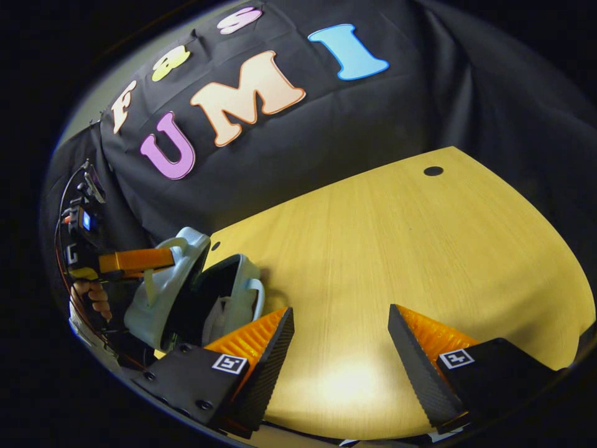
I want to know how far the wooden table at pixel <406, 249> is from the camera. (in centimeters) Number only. 30.4
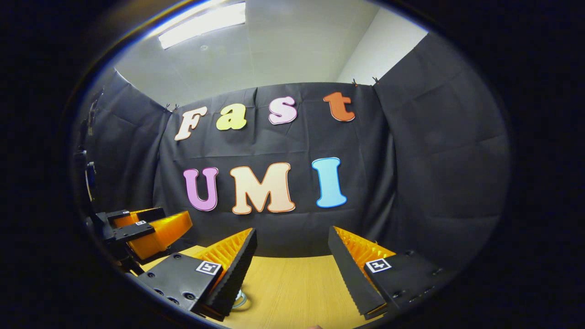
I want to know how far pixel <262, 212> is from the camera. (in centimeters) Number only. 77.2
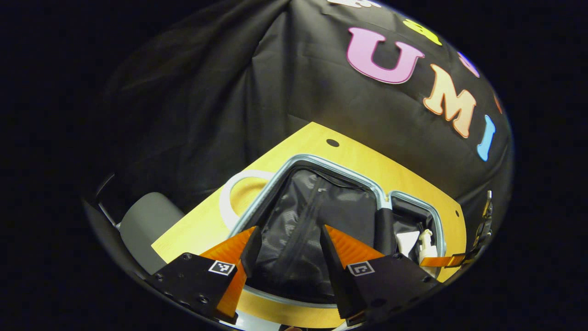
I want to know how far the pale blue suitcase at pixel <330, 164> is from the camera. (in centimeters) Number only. 32.0
